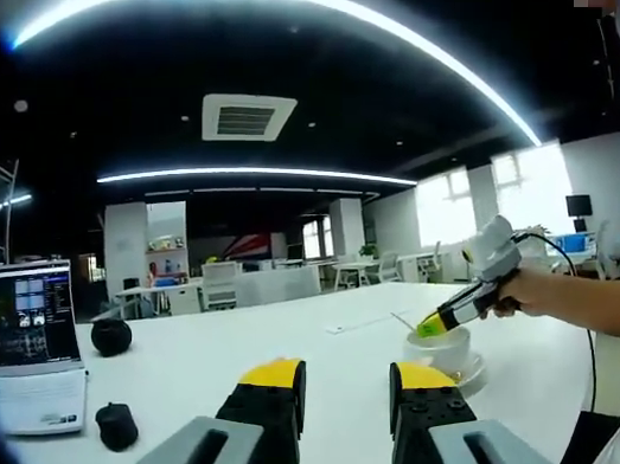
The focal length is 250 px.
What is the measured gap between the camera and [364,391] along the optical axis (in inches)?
11.87

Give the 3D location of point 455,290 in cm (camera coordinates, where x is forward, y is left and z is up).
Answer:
(87.5, -58.9, -23.5)

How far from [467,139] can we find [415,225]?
2.677 meters

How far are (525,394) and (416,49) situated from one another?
2.468 meters

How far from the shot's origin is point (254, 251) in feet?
18.280

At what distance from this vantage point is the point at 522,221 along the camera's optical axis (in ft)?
10.930

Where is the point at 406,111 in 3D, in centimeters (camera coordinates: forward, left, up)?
(272.8, -115.4, 154.1)

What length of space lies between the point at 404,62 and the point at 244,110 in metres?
1.622

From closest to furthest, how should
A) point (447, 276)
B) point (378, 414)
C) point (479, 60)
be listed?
point (378, 414)
point (479, 60)
point (447, 276)

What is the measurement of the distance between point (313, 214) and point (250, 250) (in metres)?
1.786

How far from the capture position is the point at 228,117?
7.670 ft

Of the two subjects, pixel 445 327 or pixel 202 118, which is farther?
pixel 202 118

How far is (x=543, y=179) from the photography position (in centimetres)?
288.3

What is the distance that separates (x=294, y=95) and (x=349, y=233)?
4.058 meters

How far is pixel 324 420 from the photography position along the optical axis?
0.795 feet

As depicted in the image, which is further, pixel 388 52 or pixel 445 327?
pixel 388 52

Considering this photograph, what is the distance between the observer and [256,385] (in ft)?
0.278

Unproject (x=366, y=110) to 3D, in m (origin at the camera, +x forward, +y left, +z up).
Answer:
(2.724, -0.644, 1.481)

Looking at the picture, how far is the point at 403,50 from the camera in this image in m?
1.689

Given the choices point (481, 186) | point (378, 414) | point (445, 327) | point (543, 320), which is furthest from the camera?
point (481, 186)

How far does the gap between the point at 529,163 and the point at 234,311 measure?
501.2cm

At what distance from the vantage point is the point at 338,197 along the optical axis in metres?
6.232

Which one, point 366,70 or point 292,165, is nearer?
point 366,70
